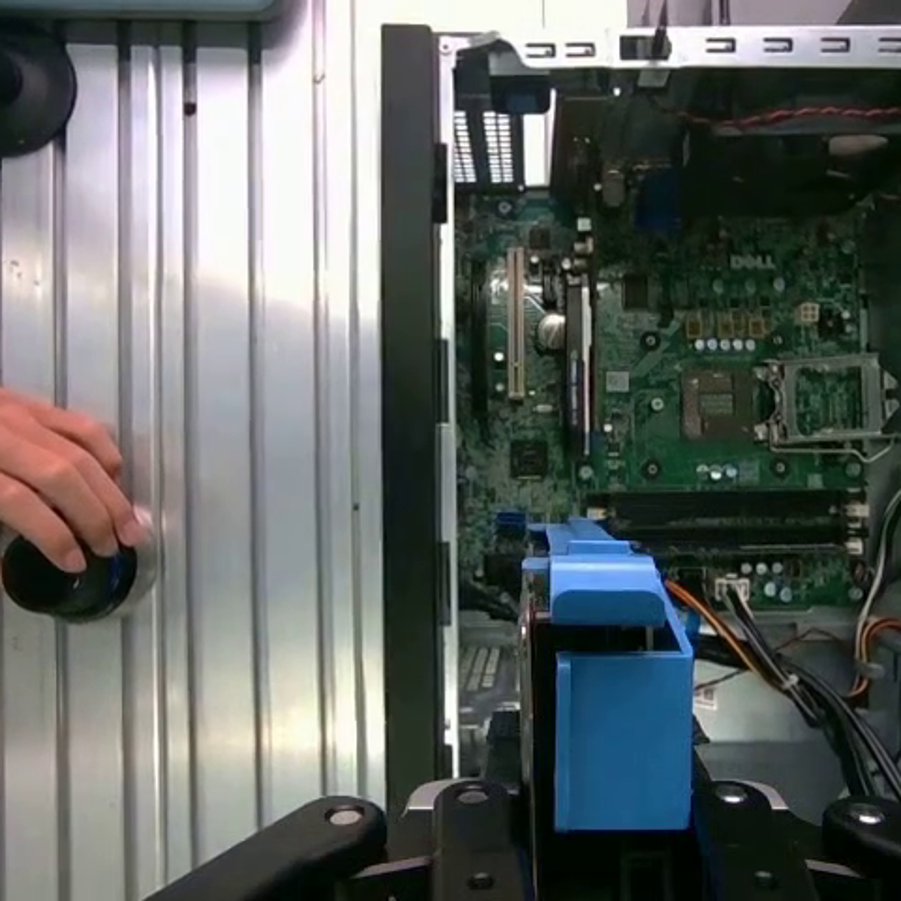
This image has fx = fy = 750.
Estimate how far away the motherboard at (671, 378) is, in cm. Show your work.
True size ~ 19.9 cm
Opposite edges: (664, 571), (678, 230)
Size in pixels = sqrt((678 - 664)**2 + (571 - 230)**2) = 341 px
Distance from the camera = focal length * true size / size in pixels = 750 * 19.9 / 341 = 43.8 cm
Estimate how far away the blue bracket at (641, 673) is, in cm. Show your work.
True size ~ 2.1 cm
Opposite edges: (557, 676), (692, 672)
Size in pixels = sqrt((692 - 557)**2 + (676 - 672)**2) = 135 px
Distance from the camera = focal length * true size / size in pixels = 750 * 2.1 / 135 = 11.7 cm
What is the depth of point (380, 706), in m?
0.445
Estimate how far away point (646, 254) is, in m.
0.437
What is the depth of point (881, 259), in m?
0.426
